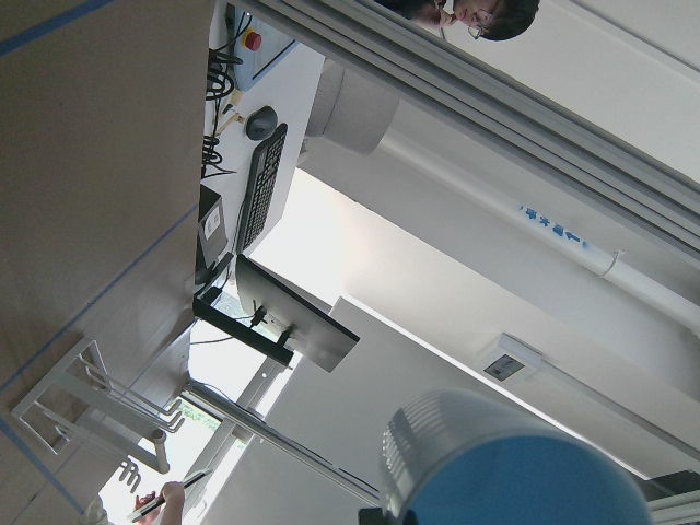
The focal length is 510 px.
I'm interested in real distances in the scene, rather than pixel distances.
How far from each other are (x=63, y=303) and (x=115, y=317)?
159 mm

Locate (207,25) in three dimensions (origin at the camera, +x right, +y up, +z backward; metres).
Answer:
(-0.159, 0.267, -0.564)

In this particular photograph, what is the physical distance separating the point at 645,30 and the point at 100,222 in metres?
2.253

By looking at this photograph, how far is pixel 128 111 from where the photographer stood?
52.0 centimetres

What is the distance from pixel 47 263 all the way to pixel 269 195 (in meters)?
0.977

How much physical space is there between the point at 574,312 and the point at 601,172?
2.150 meters

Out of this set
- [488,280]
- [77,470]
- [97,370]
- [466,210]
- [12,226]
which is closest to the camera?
[12,226]

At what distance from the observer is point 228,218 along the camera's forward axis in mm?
1322

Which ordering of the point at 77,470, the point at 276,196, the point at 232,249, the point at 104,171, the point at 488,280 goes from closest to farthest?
the point at 104,171 < the point at 77,470 < the point at 232,249 < the point at 276,196 < the point at 488,280

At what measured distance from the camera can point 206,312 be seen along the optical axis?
1.270 m

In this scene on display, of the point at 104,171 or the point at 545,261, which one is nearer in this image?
the point at 104,171

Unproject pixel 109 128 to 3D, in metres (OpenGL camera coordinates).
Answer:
(-0.241, 0.137, -0.508)

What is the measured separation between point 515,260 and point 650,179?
2105mm

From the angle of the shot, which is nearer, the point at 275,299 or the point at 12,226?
the point at 12,226

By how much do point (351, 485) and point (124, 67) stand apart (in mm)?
1214

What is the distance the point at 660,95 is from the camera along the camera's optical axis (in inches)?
85.62

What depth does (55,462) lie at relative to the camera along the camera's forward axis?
2.823 feet

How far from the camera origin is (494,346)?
2624mm

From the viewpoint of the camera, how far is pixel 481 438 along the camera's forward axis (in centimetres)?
18.4

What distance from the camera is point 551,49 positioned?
7.335 feet

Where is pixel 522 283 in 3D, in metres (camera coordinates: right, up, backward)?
(0.818, -0.087, -2.424)

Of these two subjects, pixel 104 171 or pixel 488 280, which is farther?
pixel 488 280

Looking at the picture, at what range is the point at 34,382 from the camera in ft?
2.131
